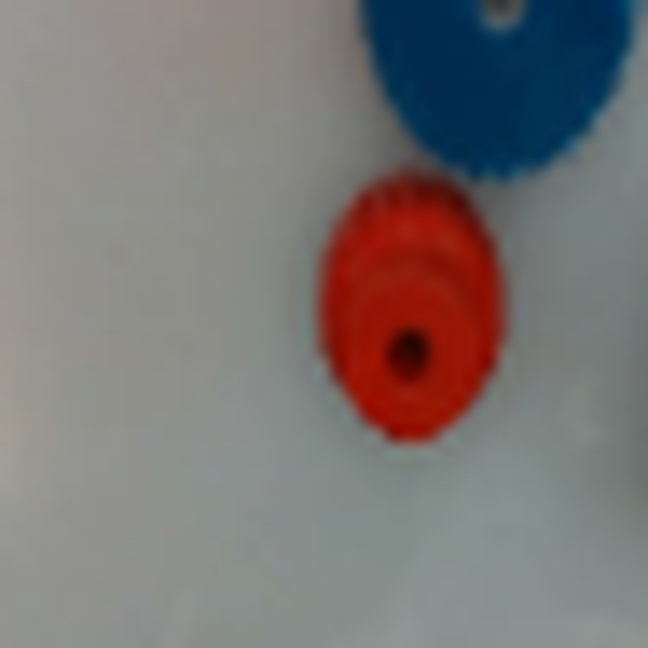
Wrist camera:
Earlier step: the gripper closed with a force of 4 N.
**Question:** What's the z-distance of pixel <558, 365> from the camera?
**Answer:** Approximately 28.6 cm.

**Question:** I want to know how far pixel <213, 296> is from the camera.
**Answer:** Approximately 30.5 cm.

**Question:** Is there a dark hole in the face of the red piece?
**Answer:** Yes, the red piece has a dark round hole in its face.

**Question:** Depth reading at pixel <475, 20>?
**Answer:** Approximately 25.2 cm.

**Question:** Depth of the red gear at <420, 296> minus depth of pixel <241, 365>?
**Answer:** Approximately -4.7 cm.

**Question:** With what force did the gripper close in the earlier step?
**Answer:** The gripper closed with a force of 4 N.

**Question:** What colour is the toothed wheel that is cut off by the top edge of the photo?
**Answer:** The toothed wheel at the top edge is blue.

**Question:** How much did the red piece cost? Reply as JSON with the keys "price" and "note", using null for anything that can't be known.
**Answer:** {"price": null, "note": "The photo doesn't show what the red piece cost, so I can't tell."}

